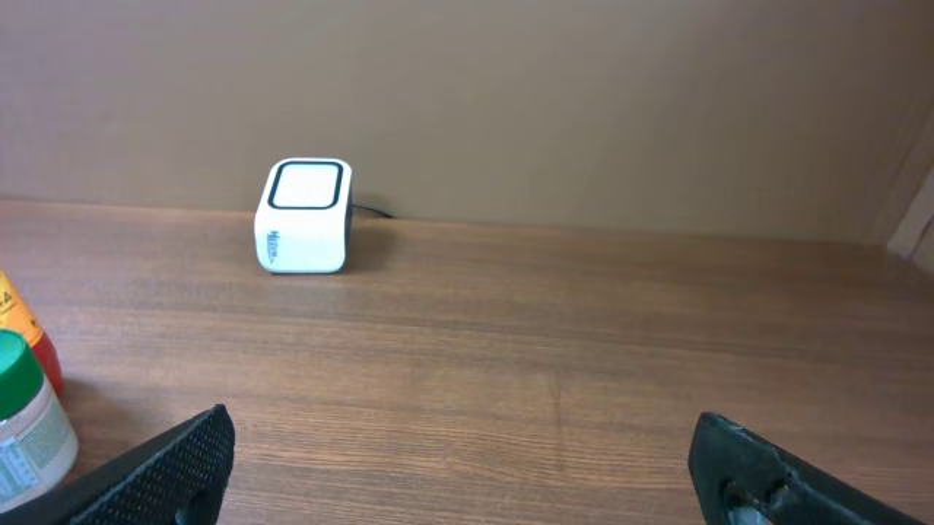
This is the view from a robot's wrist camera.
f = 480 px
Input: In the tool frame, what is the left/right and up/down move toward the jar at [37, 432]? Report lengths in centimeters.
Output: left: 21.5 cm; down: 10.6 cm
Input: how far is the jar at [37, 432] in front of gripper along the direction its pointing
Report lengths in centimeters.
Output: around 10.6 cm
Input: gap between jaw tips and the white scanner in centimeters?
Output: around 42.6 cm
